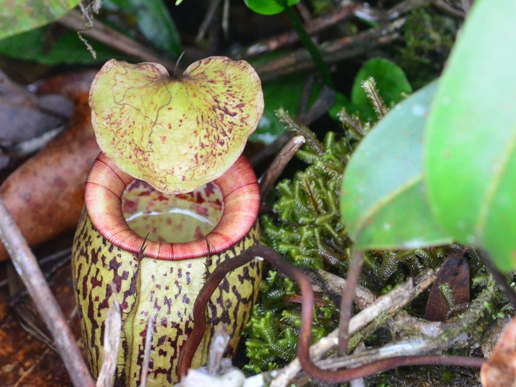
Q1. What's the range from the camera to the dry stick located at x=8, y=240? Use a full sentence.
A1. Relative to the camera, the dry stick located at x=8, y=240 sits at a depth of 28.1 cm.

